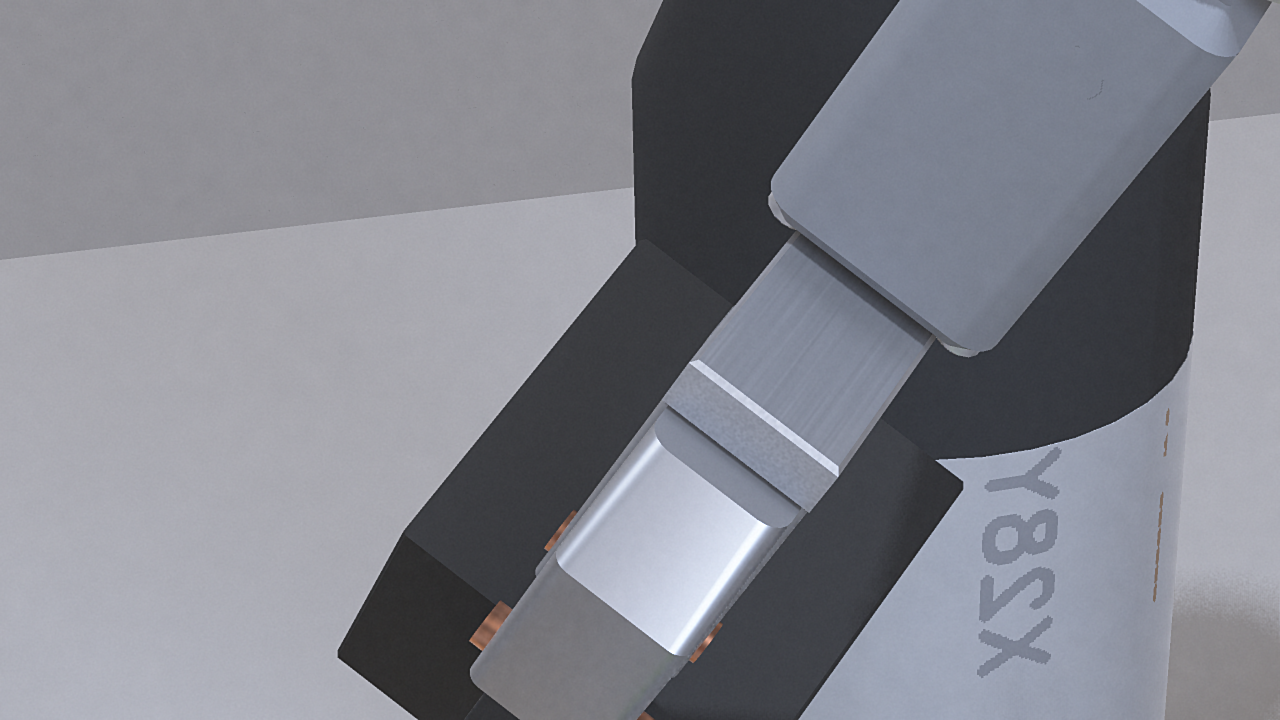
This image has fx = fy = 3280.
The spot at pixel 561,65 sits 3.00 m from the camera.
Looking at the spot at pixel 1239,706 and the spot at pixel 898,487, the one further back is the spot at pixel 1239,706.
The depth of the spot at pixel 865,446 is 0.33 m.
